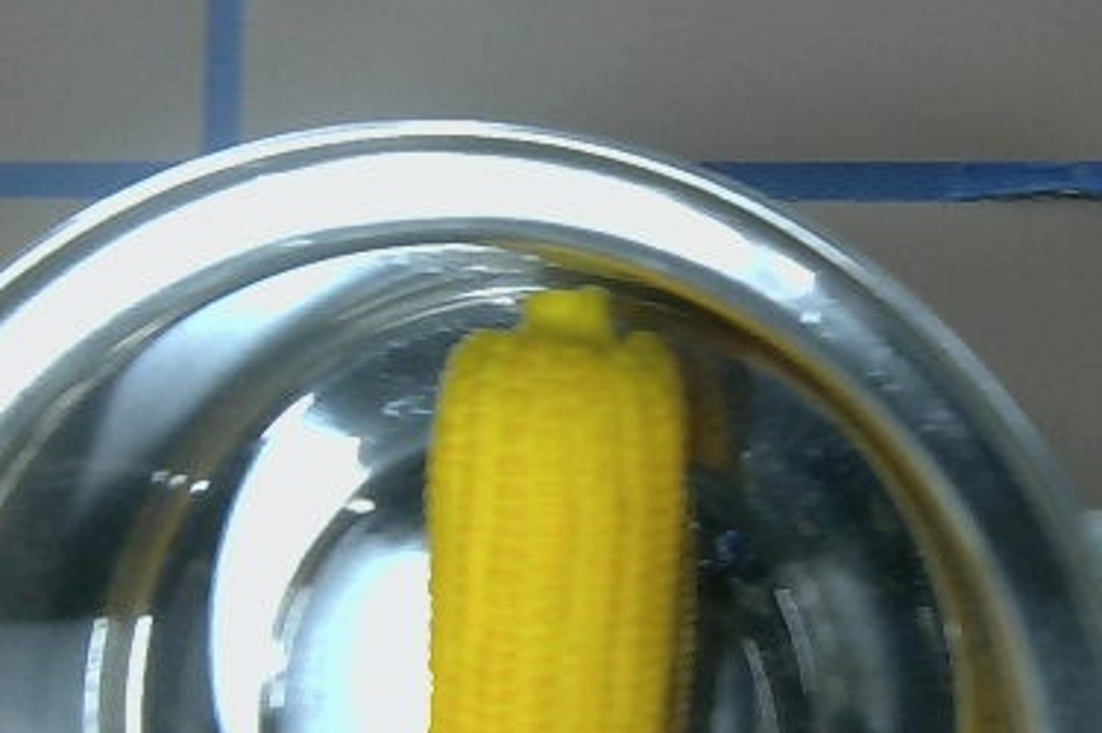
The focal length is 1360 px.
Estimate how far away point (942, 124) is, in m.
0.346
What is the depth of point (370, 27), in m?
0.359
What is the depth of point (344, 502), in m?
0.318
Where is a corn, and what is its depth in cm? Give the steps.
Pixel: (561, 429)
Edge pixels: (433, 667), (679, 670)
Apparent size = √((679 - 433)² + (670 - 667)²) = 246 px
Physical size ≈ 5.0 cm
Distance = focal length · physical size / apparent size = 1360 · 5.0 / 246 = 27.6 cm
